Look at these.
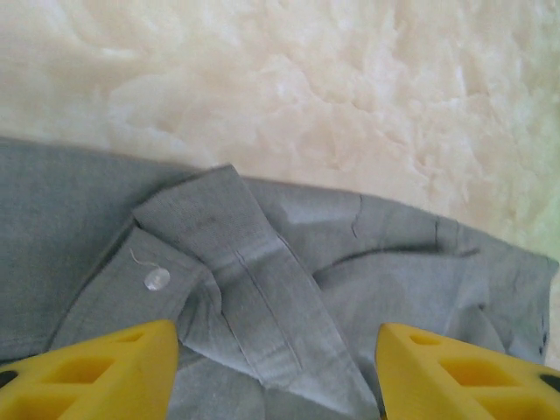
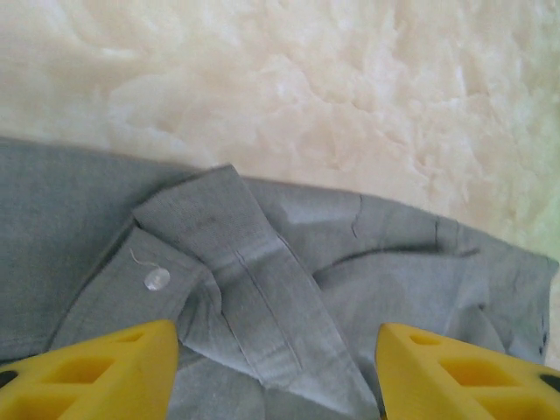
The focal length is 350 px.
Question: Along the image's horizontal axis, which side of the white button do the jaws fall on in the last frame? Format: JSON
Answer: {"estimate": "right"}

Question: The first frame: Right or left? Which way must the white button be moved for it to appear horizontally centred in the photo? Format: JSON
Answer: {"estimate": "right"}

